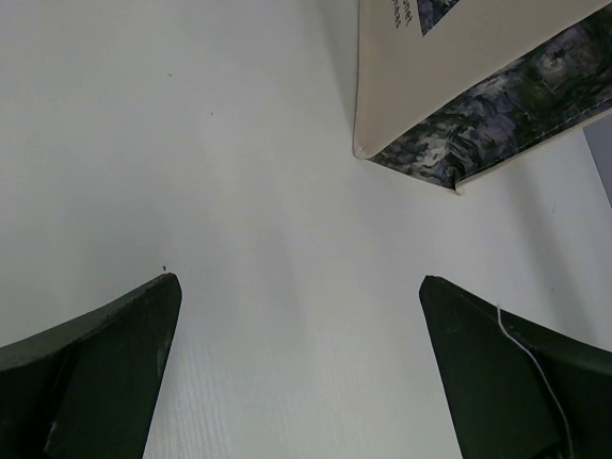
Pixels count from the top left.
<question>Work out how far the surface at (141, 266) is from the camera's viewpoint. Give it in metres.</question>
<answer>I'd say 0.295 m.</answer>
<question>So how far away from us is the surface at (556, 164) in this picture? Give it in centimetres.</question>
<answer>Approximately 62.6 cm.</answer>
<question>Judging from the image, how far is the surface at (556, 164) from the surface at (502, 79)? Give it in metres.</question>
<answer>Around 0.325 m.</answer>
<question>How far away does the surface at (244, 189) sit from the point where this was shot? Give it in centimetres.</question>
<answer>It's roughly 35.4 cm from the lens.</answer>
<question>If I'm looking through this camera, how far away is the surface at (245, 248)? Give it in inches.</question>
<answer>Around 13.3 in.</answer>
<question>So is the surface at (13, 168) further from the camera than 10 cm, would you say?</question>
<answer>yes</answer>
